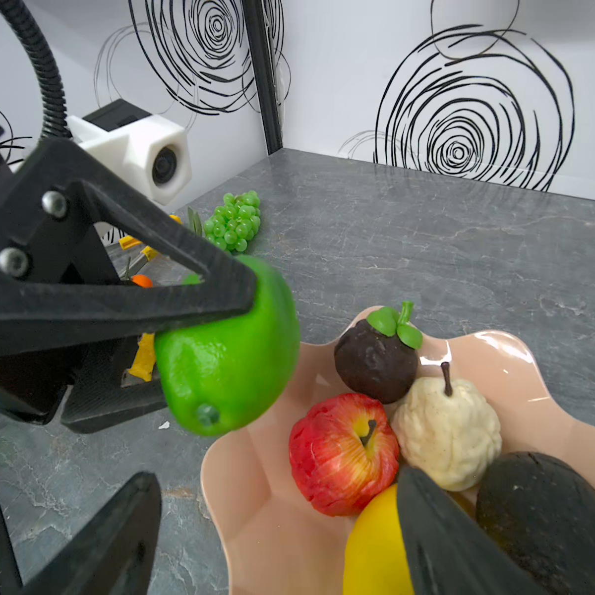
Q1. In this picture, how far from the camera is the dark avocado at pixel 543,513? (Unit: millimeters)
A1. 155

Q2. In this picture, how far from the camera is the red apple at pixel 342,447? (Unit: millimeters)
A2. 196

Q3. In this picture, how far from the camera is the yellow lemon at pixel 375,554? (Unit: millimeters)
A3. 173

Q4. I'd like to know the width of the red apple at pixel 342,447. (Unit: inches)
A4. 2.8

